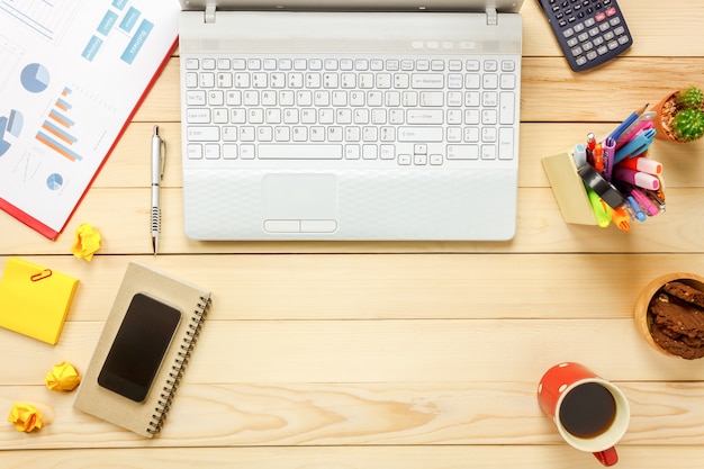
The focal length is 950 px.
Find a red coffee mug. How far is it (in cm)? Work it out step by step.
Pixel: (585, 409)
Endpoints: (549, 369), (617, 460)
Size in pixels = sqrt((617 - 549)^2 + (460 - 369)^2) = 114 px
Actual size: about 12.1 cm
Depth = focal length * actual size / size in pixels = 950 * 12.1 / 114 = 100.8 cm
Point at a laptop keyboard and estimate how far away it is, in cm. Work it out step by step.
Pixel: (351, 110)
Endpoints: (186, 110), (513, 110)
Size in pixels = 513 - 186 = 327 px
Actual size: about 35.0 cm
Depth = focal length * actual size / size in pixels = 950 * 35.0 / 327 = 101.7 cm
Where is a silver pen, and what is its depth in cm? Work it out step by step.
Pixel: (155, 185)
Endpoints: (154, 254), (158, 126)
Size in pixels = sqrt((158 - 154)^2 + (254 - 126)^2) = 128 px
Actual size: about 14.0 cm
Depth = focal length * actual size / size in pixels = 950 * 14.0 / 128 = 103.9 cm
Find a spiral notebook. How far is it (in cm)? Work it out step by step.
Pixel: (143, 350)
Endpoints: (114, 422), (170, 276)
Size in pixels = sqrt((170 - 114)^2 + (422 - 276)^2) = 156 px
Actual size: about 17.1 cm
Depth = focal length * actual size / size in pixels = 950 * 17.1 / 156 = 104.1 cm
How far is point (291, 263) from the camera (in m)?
1.043
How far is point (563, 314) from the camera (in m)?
1.054
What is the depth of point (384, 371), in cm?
105.2
